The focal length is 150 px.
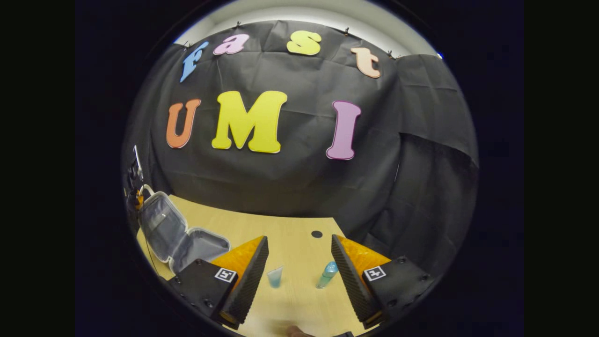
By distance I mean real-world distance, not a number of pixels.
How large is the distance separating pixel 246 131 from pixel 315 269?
0.70 metres

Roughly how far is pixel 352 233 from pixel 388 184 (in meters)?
0.46

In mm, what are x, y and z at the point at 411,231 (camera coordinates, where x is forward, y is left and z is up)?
(684, -721, -449)

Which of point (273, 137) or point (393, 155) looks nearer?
point (273, 137)

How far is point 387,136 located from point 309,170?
0.54 meters

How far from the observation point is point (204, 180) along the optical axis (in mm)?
647

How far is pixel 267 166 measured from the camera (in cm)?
65.7

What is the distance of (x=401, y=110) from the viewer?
0.74 m

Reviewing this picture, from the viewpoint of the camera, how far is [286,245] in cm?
53.7

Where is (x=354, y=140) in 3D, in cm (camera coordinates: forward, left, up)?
(69.2, -26.6, 17.9)

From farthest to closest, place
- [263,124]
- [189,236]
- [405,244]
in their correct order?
[405,244] → [263,124] → [189,236]

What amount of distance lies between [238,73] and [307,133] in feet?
1.67

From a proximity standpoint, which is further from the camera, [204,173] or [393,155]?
[393,155]

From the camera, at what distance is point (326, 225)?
745mm

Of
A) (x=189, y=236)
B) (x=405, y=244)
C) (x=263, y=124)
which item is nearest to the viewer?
(x=189, y=236)

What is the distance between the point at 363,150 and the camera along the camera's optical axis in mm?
737

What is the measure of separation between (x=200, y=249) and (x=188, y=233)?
0.285 ft

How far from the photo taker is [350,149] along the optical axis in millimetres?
690

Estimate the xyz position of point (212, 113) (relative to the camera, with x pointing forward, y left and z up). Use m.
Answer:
(0.580, 0.438, 0.323)

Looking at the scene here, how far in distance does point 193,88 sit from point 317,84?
2.266 feet

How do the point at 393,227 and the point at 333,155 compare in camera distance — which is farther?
the point at 393,227

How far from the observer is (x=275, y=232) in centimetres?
61.1

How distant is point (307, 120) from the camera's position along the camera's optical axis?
629mm
